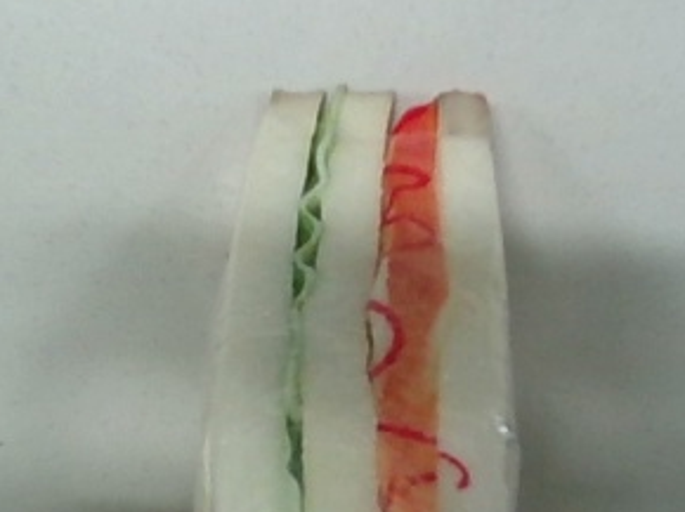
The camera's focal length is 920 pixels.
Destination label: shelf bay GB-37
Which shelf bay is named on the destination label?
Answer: The label names shelf bay GB-37.
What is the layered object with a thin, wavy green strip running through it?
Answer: It is a sandwich.
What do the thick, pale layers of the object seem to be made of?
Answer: White bread
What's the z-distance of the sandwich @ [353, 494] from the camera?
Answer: about 13.9 cm
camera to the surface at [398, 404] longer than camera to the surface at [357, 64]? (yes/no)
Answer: no
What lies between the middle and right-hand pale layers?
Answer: An orange-red filling
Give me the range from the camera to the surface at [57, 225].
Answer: about 20.2 cm
